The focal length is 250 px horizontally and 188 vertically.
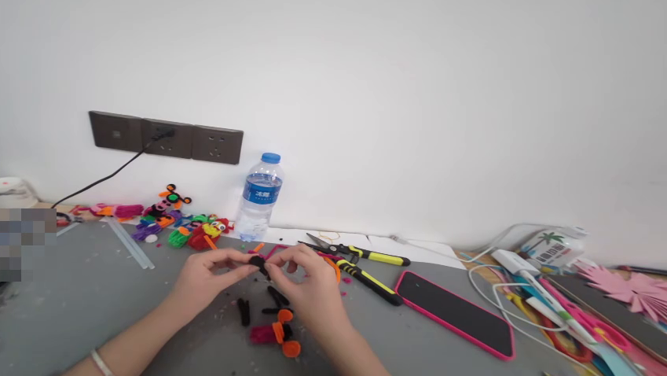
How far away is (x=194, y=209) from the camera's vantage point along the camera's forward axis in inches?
18.49

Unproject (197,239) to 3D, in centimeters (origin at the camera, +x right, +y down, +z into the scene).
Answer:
(-23.1, 12.0, 39.4)

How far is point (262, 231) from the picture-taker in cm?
46.2

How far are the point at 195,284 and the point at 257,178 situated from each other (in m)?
0.21

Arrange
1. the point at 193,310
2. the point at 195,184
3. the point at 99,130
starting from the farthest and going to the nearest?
the point at 195,184 > the point at 99,130 > the point at 193,310

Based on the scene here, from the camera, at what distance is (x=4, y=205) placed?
12.78 inches

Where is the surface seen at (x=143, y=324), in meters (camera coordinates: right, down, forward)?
(-0.207, 0.199, 0.251)

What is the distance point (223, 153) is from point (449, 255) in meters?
0.53

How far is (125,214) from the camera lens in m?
0.40

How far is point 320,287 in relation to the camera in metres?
0.30

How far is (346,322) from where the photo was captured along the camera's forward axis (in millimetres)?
306

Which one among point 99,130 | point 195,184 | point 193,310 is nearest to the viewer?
point 193,310

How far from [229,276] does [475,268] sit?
19.35 inches

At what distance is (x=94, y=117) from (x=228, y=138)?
0.729 ft

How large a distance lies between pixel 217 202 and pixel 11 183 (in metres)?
0.40

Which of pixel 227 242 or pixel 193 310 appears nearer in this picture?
pixel 193 310

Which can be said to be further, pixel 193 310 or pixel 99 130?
pixel 99 130

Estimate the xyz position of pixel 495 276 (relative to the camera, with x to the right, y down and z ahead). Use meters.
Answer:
(0.299, 0.221, 0.617)

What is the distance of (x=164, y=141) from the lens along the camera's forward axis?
0.35 metres

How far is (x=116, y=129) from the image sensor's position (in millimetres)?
318

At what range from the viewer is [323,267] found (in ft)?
1.03

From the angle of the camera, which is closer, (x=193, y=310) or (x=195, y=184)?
(x=193, y=310)

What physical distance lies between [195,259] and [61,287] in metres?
0.21
